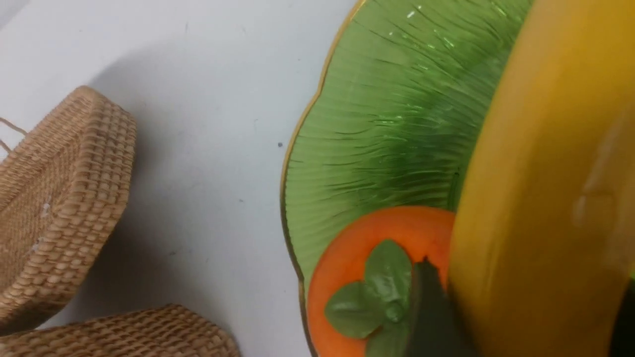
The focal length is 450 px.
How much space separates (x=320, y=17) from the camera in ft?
0.889

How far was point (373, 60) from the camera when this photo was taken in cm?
21.4

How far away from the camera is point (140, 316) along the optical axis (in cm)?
28.5

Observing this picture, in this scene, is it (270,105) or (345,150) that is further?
(270,105)

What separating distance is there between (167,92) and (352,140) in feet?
0.616

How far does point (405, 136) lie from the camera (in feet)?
0.734

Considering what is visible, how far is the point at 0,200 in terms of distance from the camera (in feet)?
1.317

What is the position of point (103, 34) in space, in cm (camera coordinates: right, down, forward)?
(-19.5, -13.3, 39.4)

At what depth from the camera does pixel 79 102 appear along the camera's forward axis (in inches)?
12.93

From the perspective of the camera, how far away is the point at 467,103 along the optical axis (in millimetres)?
215

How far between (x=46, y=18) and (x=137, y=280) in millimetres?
290

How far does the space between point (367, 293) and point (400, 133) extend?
3.35 inches

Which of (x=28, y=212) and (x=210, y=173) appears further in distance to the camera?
(x=28, y=212)

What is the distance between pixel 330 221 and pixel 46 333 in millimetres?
163

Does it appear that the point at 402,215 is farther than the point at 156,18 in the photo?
No

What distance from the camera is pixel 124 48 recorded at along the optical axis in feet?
1.236

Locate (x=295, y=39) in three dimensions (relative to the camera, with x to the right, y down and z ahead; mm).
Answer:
(-20, -92, 281)
